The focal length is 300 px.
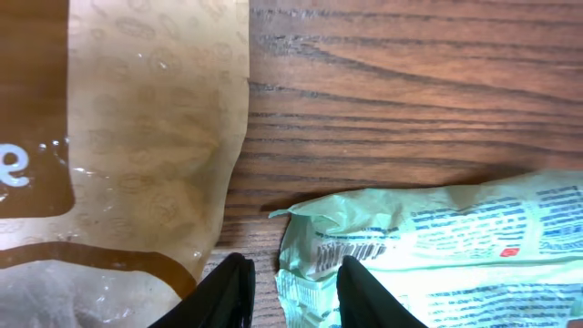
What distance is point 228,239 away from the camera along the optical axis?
0.105 meters

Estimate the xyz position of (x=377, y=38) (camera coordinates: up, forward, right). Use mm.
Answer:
(43, 101, 29)

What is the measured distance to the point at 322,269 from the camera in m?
0.102

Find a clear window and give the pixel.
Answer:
(137, 156)

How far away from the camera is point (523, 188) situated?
10.7cm

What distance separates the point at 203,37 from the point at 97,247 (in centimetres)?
6.3

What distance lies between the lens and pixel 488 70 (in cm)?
11.4

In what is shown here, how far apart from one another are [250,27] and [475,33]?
0.273 feet

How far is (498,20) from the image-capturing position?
4.33 inches

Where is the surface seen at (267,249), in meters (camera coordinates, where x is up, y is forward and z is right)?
(-0.031, 0.110, -0.009)

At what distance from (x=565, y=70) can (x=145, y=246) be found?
0.564 ft

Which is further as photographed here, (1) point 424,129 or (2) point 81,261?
(1) point 424,129

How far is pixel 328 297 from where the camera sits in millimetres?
105

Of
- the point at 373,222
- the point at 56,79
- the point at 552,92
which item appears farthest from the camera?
the point at 552,92

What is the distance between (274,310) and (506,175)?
116 millimetres

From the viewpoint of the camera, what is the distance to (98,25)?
0.233 feet

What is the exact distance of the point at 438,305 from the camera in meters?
0.110

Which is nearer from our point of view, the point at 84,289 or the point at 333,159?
the point at 84,289
